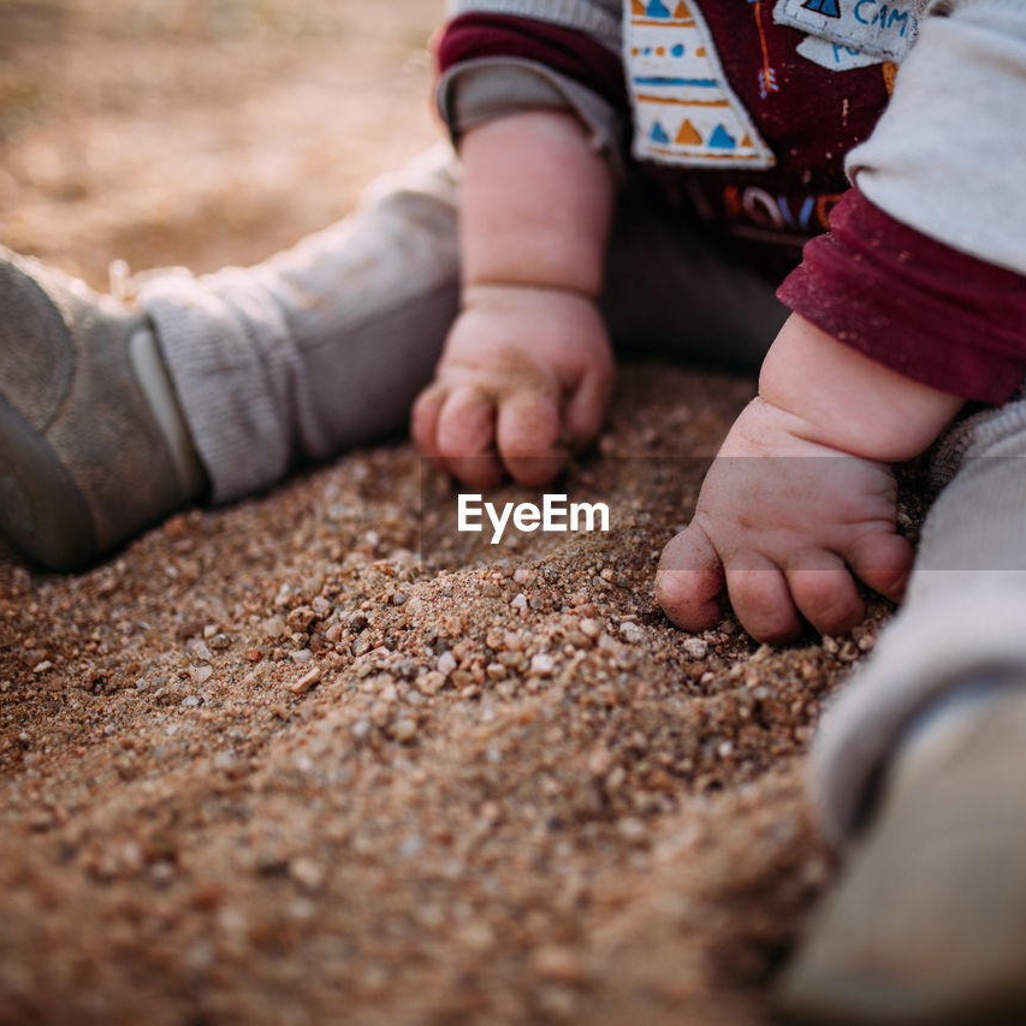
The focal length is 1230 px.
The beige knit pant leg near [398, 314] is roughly 4.1 inches across.
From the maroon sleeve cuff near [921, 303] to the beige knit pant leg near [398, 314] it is 10.6 inches.
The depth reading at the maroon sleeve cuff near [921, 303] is 13.1 inches.
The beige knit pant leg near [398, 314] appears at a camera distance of 20.8 inches.
